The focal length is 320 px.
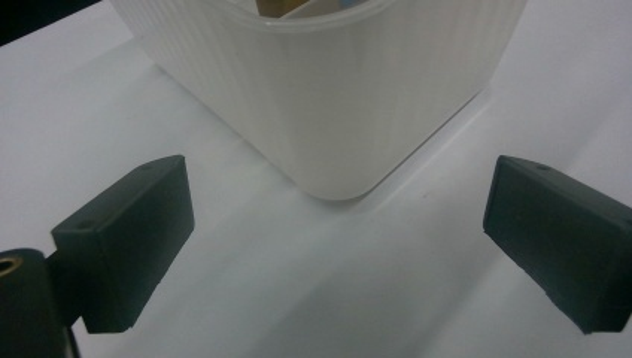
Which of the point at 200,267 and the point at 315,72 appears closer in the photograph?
the point at 315,72

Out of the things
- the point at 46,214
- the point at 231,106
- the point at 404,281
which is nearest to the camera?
the point at 404,281

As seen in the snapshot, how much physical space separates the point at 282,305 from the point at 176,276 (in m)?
0.048

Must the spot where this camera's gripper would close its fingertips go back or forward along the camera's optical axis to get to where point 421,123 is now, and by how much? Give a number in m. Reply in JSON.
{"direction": "forward", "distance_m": 0.019}

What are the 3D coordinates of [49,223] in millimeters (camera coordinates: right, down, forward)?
(-136, 23, 164)

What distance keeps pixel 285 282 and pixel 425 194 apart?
71 millimetres

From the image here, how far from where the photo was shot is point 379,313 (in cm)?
11.5

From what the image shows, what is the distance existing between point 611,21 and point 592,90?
74 millimetres

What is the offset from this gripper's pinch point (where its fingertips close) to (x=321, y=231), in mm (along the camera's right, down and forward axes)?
(-8, 16, 27)

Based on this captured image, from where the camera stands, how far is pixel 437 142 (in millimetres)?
161

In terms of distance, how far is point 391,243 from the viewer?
0.431 ft

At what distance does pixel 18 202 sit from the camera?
176mm

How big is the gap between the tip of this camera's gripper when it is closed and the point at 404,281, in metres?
0.041

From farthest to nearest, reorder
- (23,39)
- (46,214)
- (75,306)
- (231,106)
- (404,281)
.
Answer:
(23,39) > (46,214) > (231,106) > (404,281) > (75,306)

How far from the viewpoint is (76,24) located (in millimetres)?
318

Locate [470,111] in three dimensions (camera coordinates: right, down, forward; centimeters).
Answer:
(8.3, -3.6, 17.1)

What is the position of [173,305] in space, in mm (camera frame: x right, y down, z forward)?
(-56, 51, 128)

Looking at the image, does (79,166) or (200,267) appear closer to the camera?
(200,267)

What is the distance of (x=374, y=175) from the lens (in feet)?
0.427

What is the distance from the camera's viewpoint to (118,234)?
65 millimetres

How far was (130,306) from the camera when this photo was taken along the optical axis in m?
0.068

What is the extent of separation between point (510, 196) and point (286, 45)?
65mm

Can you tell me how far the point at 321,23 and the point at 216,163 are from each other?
0.121m

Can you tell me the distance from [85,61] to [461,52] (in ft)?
0.960

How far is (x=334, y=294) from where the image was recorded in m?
0.122

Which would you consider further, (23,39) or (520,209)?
(23,39)

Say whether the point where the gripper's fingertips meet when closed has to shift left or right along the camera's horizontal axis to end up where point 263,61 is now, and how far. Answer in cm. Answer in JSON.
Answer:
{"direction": "left", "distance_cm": 2.4}
